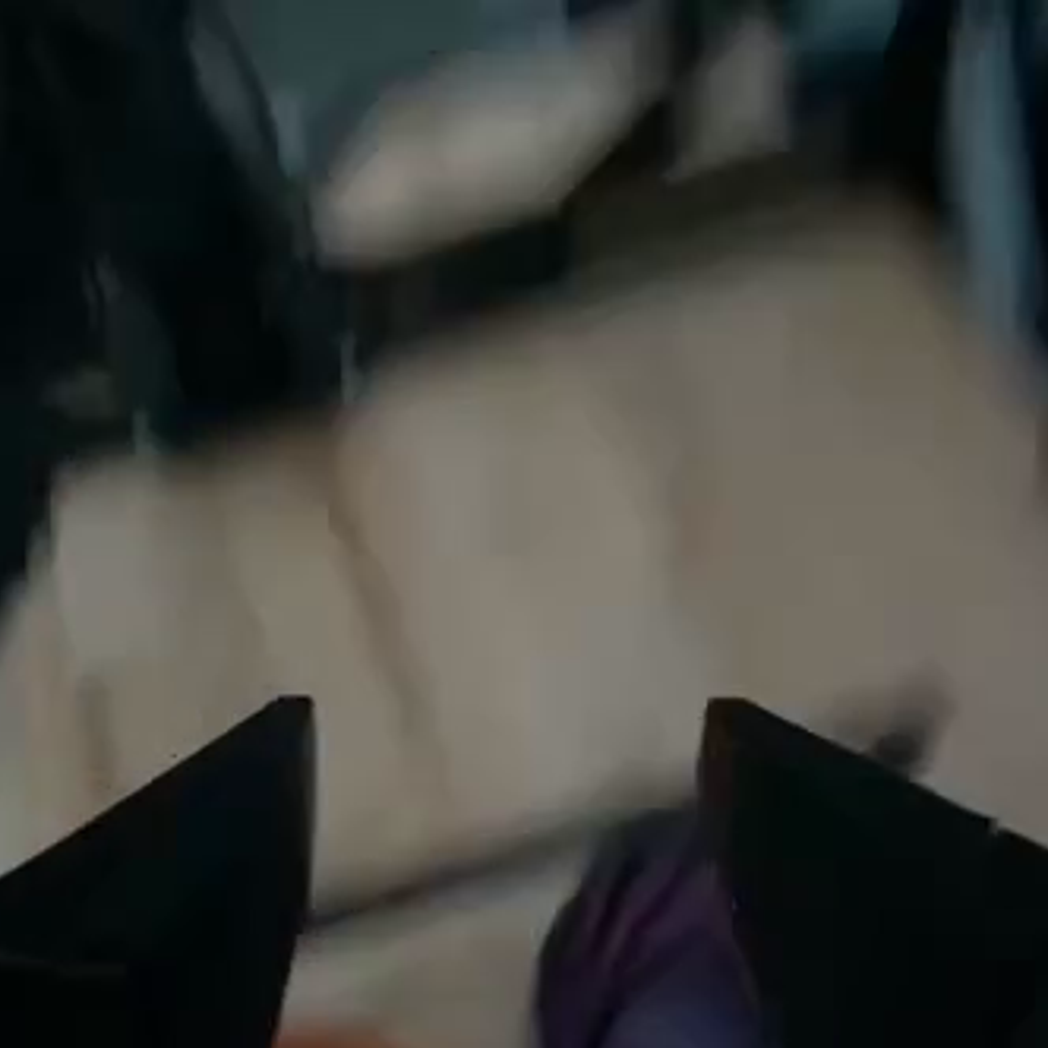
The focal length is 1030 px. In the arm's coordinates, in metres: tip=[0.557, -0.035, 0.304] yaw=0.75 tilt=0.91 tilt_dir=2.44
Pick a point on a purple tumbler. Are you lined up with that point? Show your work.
Purple tumbler: at (651, 929)
Going straight down, the gripper lands at: (577, 959)
Error right in the picture: about 0.014 m
Error up in the picture: about 0.005 m
Picture right, in the arm's axes = (cos(yaw), sin(yaw)) = (cos(0.75), sin(0.75)) = (0.732, 0.682)
Picture up, in the arm's axes = (-sin(yaw), cos(yaw)) = (-0.682, 0.732)
Move = error right * picture right + error up * picture up = 0.014 * (0.732, 0.682) + 0.005 * (-0.682, 0.732) = (0.007, 0.013) m
Goal = tip + move = (0.557, -0.035) + (0.007, 0.013) = (0.564, -0.022) m
Length of the move = sqrt(0.007^2 + 0.013^2) = 0.015 m
Lined up (within 0.02 m)? 0.015 < 0.02, so yes
